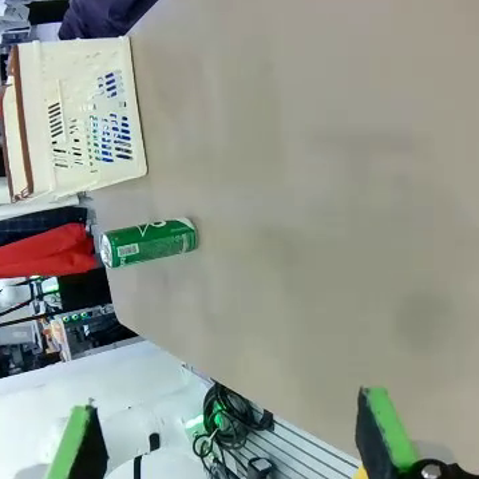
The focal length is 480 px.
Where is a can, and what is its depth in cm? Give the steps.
Location: (149, 241)
Opposite edges: (100, 252), (197, 232)
Size in pixels = √((197 − 100)² + (252 − 232)²) = 99 px
Actual size ≈ 14.1 cm
Distance from the camera = focal length × actual size / size in pixels = 480 × 14.1 / 99 = 68.4 cm
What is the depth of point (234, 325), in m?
0.653
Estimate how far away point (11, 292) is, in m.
3.056
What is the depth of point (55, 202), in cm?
199.0
